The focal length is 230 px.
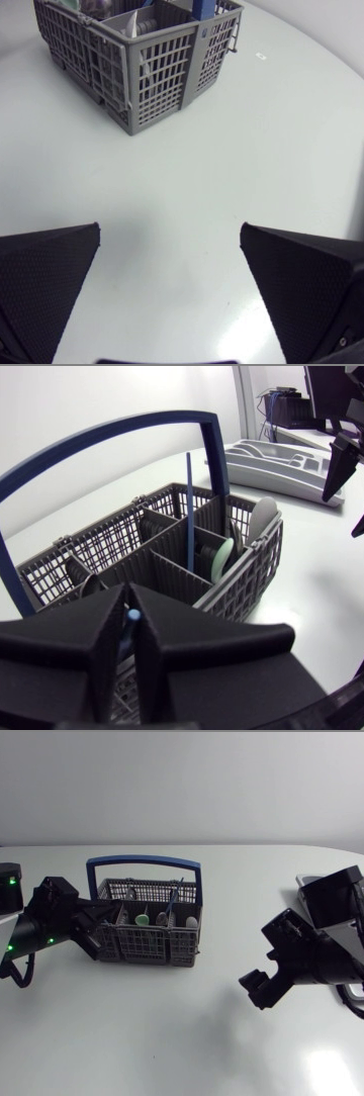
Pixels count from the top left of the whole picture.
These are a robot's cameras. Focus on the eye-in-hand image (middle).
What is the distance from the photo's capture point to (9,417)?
1.204 feet

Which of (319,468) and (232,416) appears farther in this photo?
(232,416)

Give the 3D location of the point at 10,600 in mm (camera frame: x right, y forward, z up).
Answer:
(-269, 287, -94)

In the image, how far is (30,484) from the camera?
47.8 centimetres

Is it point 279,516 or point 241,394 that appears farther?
point 241,394

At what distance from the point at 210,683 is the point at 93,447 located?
69.6 cm

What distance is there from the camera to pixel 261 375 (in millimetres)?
1557

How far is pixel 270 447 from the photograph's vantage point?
670 mm

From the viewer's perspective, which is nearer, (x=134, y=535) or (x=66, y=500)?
(x=134, y=535)

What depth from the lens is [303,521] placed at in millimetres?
395

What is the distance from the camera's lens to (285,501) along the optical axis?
460mm

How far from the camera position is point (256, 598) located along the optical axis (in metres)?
0.20

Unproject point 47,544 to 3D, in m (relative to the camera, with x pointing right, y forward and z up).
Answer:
(-0.273, 0.414, 0.004)

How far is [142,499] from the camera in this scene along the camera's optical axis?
0.25m

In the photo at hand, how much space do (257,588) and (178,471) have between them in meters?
0.55

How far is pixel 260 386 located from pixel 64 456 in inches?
83.91

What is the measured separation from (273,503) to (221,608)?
0.11 meters

